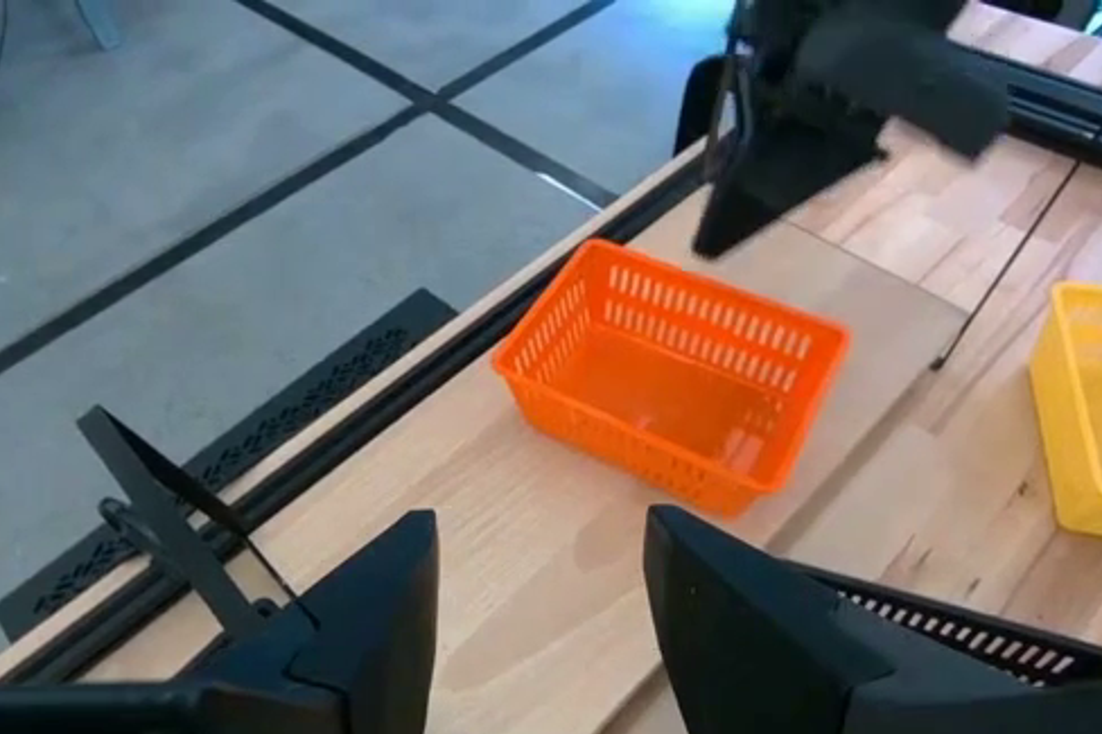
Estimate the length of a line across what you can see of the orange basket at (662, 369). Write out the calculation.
Real span ≈ 11.6 cm
Opposite edges: (618, 465), (704, 278)
Span in pixels = √((704 - 618)² + (465 - 278)²) = 206 px
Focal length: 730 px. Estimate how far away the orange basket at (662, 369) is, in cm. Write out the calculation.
Depth = focal length · real span / span in pixels = 730 · 11.6 / 206 = 41.1 cm
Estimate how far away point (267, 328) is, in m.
1.74
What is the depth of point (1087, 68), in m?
0.65
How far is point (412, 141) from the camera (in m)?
2.13
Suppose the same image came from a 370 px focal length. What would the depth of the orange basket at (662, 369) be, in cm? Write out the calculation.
Depth = focal length · real span / span in pixels = 370 · 11.6 / 206 = 20.8 cm
